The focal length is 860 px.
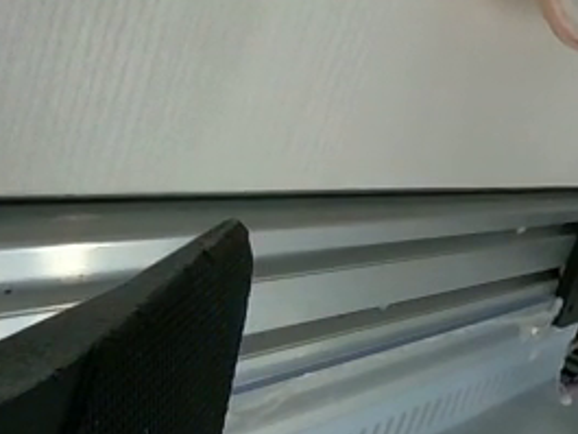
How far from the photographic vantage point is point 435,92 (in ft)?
1.057

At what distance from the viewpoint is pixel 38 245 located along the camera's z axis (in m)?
0.223

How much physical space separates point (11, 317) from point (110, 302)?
0.416ft

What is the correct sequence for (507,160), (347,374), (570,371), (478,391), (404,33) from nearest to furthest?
(404,33) → (347,374) → (507,160) → (478,391) → (570,371)

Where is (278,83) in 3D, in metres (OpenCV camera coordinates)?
(-0.003, -0.040, 0.258)

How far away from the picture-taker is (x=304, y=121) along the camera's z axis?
274mm

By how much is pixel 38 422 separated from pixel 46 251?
149mm

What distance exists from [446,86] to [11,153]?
0.175 meters

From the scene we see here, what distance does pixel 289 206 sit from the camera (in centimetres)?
29.0

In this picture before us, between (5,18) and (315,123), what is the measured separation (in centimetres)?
11.3

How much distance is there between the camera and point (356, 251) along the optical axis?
33.2 centimetres

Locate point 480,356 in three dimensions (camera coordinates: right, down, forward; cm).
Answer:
(10.4, 7.6, 46.2)

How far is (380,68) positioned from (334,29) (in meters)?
0.032

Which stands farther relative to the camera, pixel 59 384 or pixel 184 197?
pixel 184 197

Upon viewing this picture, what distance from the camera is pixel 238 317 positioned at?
0.147 meters

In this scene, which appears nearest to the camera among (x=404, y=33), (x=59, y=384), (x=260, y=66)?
(x=59, y=384)

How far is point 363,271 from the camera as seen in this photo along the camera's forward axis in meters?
0.338

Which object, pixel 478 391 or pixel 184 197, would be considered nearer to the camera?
pixel 184 197

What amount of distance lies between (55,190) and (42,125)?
0.061ft

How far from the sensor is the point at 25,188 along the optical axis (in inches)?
8.39

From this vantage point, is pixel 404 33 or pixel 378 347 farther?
pixel 378 347

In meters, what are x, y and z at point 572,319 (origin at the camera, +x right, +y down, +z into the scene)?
(0.181, 0.067, 0.533)

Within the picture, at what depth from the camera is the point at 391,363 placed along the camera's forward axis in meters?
0.387
